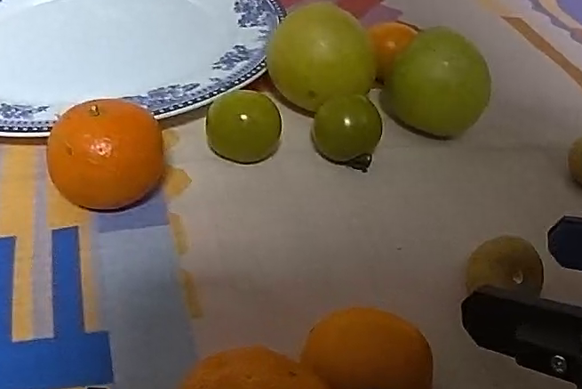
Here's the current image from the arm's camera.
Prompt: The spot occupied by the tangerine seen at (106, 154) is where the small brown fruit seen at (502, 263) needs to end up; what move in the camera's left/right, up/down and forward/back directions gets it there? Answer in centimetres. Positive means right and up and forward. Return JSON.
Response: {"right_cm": -12.7, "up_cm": 3.6, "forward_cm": 1.6}

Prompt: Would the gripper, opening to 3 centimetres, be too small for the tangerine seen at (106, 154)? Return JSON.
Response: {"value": true}

